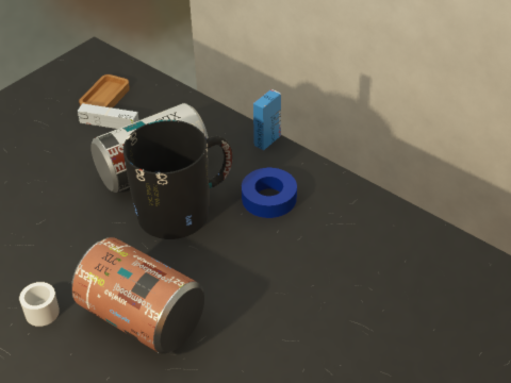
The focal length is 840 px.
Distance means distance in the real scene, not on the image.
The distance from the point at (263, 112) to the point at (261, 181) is 8.2 cm.
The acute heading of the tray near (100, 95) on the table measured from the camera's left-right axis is 65°.
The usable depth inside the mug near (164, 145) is 9.6 cm.
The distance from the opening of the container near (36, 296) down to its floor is 2.2 cm.
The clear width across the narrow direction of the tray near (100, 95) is 3.1 cm.
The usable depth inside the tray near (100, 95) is 0.8 cm.
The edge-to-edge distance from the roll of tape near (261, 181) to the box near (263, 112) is 5.2 cm.
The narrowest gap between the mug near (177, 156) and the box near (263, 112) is 7.5 cm.
